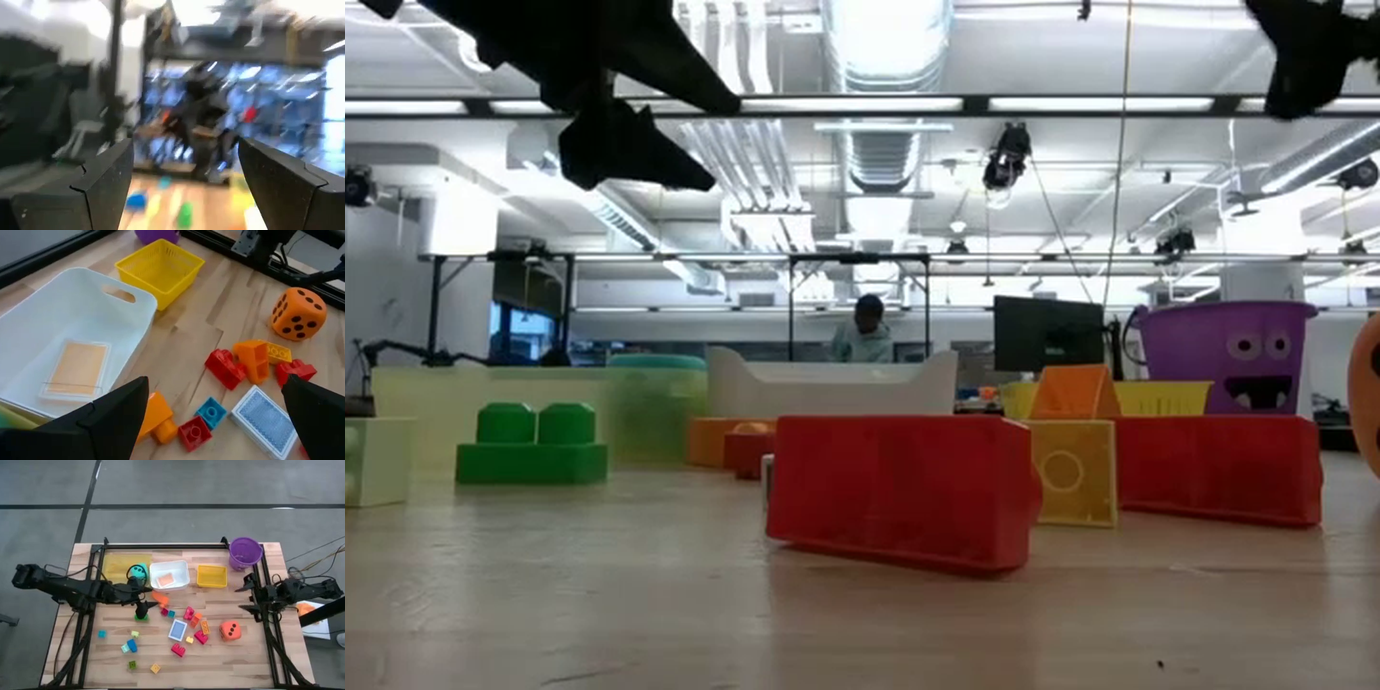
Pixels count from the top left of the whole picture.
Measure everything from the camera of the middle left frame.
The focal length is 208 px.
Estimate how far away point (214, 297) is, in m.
0.465
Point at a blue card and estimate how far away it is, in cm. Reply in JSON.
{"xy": [266, 419], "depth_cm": 29.7}
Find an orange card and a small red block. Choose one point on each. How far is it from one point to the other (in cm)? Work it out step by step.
Orange card: at (77, 368), depth ≈ 26.7 cm
Small red block: at (195, 432), depth ≈ 26.4 cm
Gap in the image plane ≈ 17.3 cm
Depth gap = 26.7 - 26.4 = 0.3 cm
Total distance = sqrt(gap in the image plane^2 + depth gap^2) = sqrt(17.3^2 + 0.3^2) = 17.3 cm
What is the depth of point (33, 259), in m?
0.373
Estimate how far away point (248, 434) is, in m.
0.289
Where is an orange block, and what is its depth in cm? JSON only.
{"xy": [156, 416], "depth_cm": 25.0}
